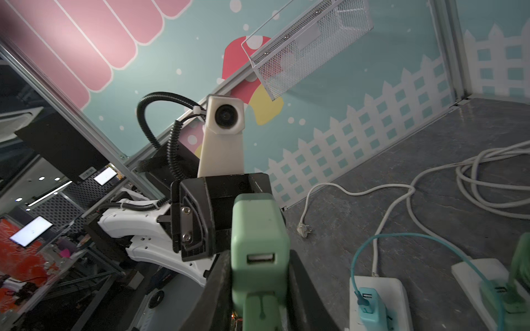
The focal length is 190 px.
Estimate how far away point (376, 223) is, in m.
0.413
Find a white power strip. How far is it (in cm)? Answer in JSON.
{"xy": [389, 287], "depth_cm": 29.3}
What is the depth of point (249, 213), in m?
0.092
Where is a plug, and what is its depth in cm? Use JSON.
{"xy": [372, 308], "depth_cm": 25.0}
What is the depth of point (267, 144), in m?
0.634
